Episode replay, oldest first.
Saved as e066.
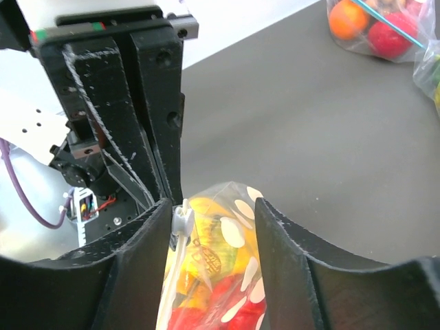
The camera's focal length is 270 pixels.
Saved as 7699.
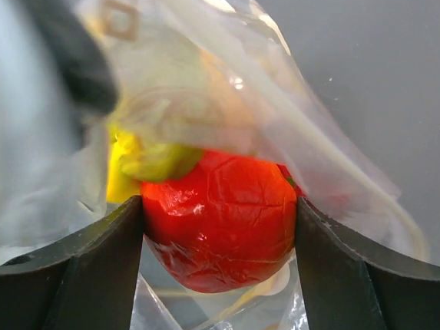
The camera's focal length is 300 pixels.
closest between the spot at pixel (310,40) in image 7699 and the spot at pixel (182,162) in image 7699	The spot at pixel (182,162) in image 7699.
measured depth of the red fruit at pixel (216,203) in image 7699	12.0 centimeters.
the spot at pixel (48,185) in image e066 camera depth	57.0 centimeters.
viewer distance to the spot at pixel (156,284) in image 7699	26.2 centimeters.
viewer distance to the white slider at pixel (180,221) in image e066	15.3 centimeters.
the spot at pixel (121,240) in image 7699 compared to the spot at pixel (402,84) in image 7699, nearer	The spot at pixel (121,240) in image 7699.
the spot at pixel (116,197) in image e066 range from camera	49.4 centimeters.
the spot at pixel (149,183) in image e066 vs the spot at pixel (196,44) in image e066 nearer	The spot at pixel (149,183) in image e066.
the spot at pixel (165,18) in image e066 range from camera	14.4 centimeters.
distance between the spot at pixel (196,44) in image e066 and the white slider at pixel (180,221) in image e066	64.6 centimeters.
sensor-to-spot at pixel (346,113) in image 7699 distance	26.4 centimeters.
